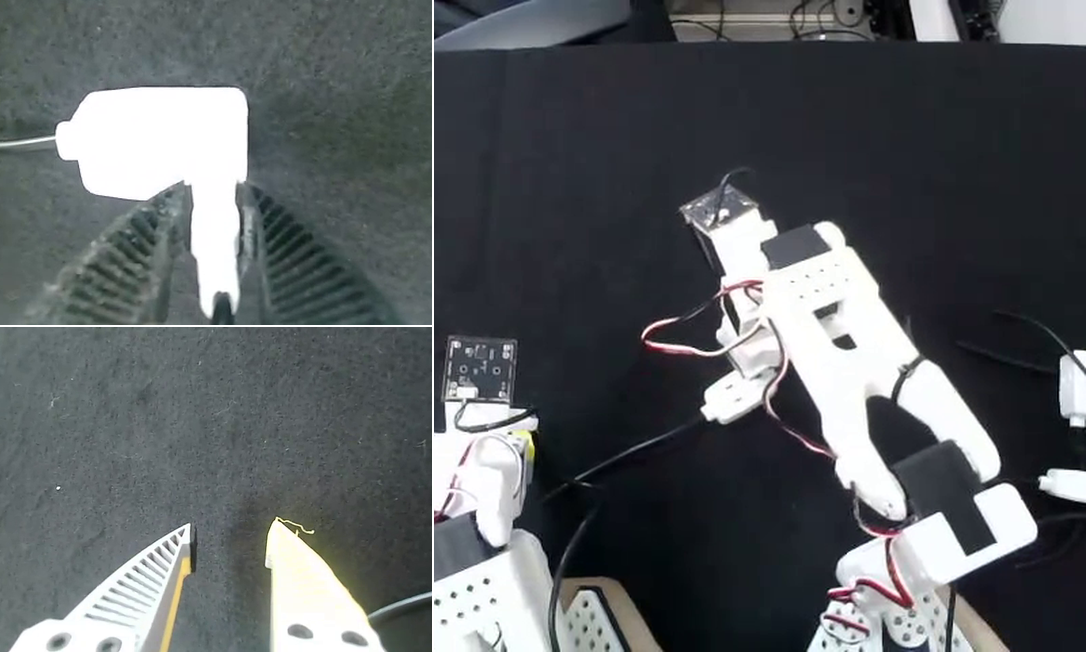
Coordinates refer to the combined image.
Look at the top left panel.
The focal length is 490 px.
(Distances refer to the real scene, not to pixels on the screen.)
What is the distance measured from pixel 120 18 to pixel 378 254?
4.54 inches

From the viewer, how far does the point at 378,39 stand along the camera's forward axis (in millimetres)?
135

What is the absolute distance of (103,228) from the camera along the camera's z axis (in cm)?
17.7

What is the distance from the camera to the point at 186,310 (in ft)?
0.63

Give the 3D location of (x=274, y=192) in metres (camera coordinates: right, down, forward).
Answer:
(0.019, 0.010, 0.163)

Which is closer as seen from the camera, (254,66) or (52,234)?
(254,66)

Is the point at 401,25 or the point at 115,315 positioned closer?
the point at 115,315

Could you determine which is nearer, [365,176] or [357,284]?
[357,284]

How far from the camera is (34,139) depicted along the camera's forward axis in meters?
0.16

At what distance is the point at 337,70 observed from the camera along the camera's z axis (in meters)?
0.14

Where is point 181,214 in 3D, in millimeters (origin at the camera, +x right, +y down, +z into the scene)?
(-8, 12, 120)

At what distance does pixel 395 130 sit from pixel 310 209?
0.04 metres

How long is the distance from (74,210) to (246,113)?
0.234 feet

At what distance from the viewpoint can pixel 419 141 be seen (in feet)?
0.49

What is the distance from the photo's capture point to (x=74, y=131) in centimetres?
14.8

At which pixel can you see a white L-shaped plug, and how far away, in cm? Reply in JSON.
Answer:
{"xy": [166, 142], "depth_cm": 14.1}

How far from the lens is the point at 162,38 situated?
5.54 inches

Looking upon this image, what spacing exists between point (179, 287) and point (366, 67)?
0.10 m
